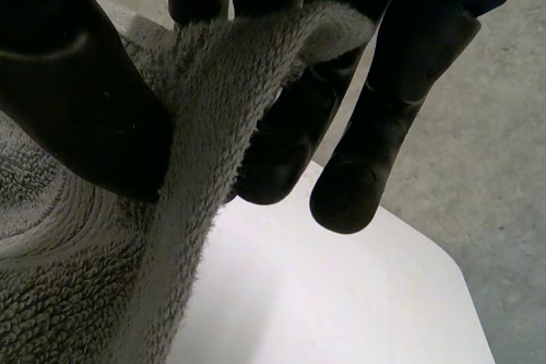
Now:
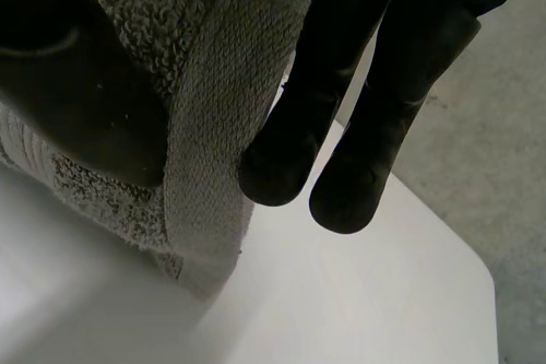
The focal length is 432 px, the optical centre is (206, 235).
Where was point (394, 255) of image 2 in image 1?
[364, 260]
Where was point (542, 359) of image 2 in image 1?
[520, 337]
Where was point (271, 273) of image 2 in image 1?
[242, 307]
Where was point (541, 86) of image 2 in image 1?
[463, 70]
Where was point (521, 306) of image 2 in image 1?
[490, 289]
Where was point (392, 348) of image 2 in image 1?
[390, 363]
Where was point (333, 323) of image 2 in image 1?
[322, 349]
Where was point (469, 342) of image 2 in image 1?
[459, 338]
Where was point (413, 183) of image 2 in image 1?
hidden
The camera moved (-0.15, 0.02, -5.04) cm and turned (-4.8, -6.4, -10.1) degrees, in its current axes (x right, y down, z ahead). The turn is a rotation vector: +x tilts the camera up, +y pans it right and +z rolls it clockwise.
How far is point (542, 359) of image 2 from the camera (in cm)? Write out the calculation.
In image 1: (520, 337)
Lens distortion: small
Corrected for the turn = (520, 337) rotated by (4.8, 6.4, 10.1) degrees = (570, 368)
Disparity in x = 570 - 542 = 28 px
Pixels from centre = 570 - 206 = 364 px
Depth = (focal length * move right - pixels from centre * move ahead) / disparity = (432 * (-0.15) - 364 * (-5.04)) / 28 = (-64.8 - (-1834.56)) / 28 = 1769.76 / 28 = 63.2 cm
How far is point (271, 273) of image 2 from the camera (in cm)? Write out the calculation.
In image 1: (242, 307)
Lens distortion: small
Corrected for the turn = (242, 307) rotated by (4.8, 6.4, 10.1) degrees = (280, 281)
Disparity in x = 280 - 271 = 9 px, too small to triangulate
Estimated depth ≈ 33.2 cm
